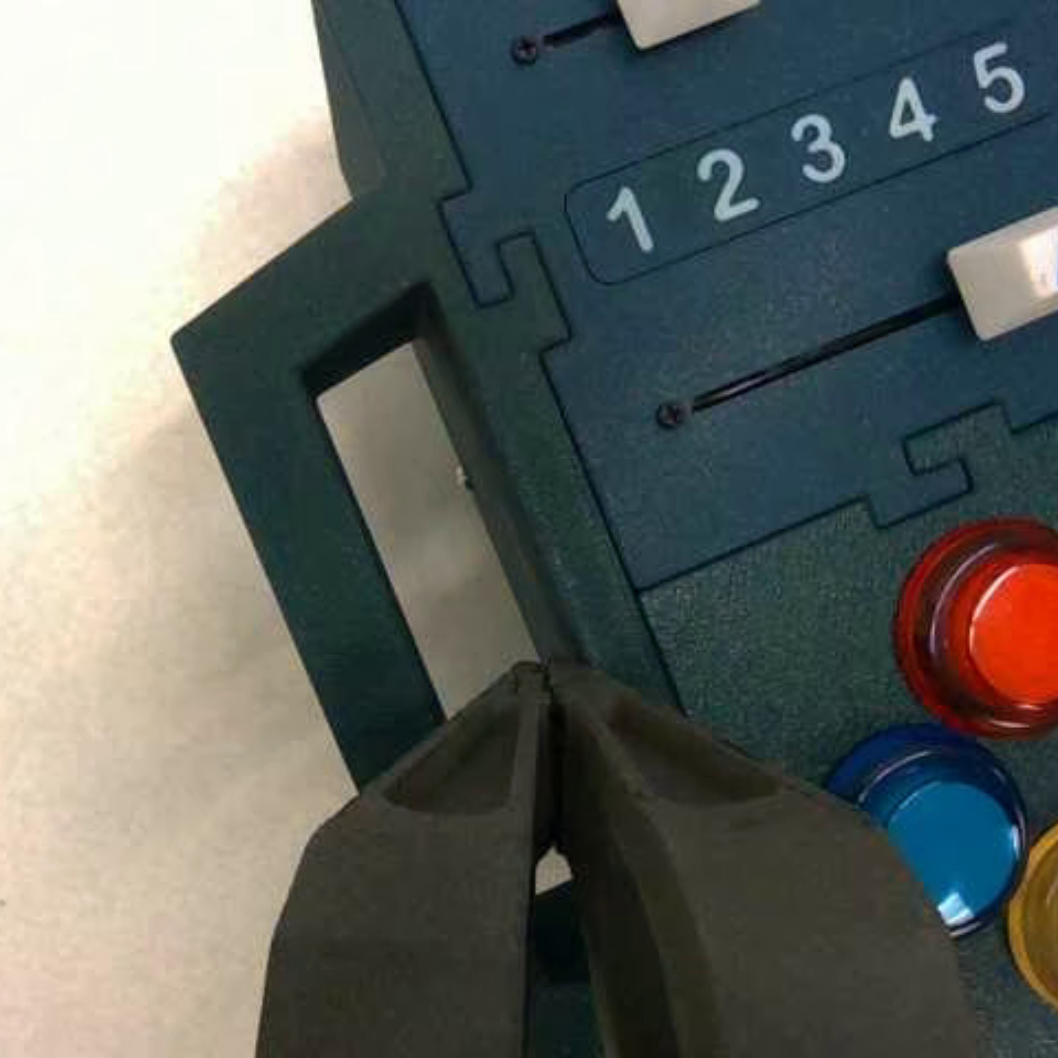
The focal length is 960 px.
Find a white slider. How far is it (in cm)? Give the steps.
Location: (1037, 270)
Edges: (1019, 220), (1057, 312)
Apparent size = √((1057 - 1019)² + (312 - 220)²) = 100 px
Actual size ≈ 1.3 cm
Depth = focal length × actual size / apparent size = 960 × 1.3 / 100 = 12.5 cm
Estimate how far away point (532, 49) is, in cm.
13.3
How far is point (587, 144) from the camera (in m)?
0.135
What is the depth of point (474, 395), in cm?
13.5
